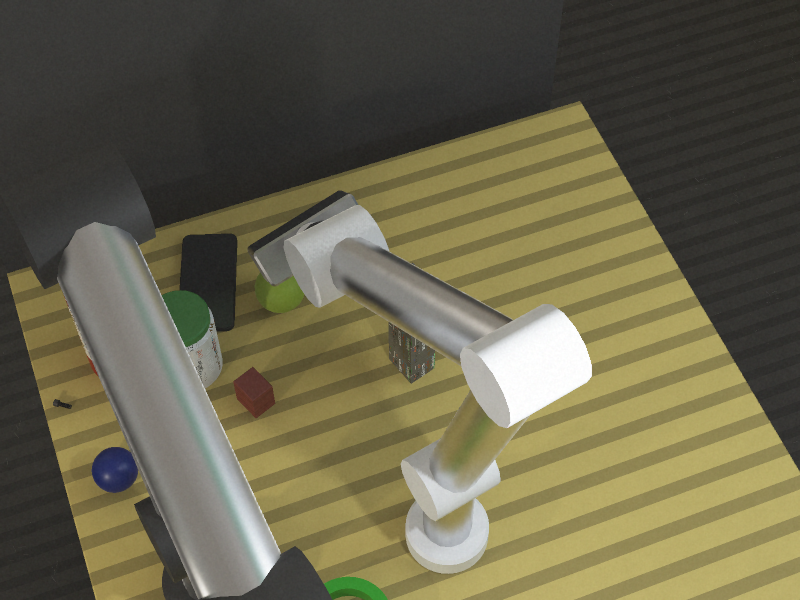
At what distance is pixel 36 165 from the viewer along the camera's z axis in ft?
6.31

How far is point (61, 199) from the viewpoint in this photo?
1.14 meters

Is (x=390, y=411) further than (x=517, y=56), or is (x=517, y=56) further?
(x=517, y=56)

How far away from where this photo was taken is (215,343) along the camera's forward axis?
176.7cm

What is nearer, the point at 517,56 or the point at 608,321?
the point at 608,321

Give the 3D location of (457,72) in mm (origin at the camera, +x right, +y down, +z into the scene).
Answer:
(87, -342, 2093)

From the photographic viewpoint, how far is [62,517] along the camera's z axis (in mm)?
2410

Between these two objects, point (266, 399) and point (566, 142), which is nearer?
point (266, 399)

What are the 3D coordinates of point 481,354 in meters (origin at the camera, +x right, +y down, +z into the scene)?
(0.067, 0.045, 1.150)

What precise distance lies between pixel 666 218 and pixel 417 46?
0.92 meters

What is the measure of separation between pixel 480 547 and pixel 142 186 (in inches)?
30.07

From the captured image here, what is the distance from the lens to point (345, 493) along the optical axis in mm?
1733

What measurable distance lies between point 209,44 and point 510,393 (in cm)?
89.8

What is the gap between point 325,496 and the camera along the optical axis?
1.73 metres

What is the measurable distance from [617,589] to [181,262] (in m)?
0.73

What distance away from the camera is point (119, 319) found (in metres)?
1.12

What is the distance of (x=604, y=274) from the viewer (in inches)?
75.16

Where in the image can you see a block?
[254, 392]
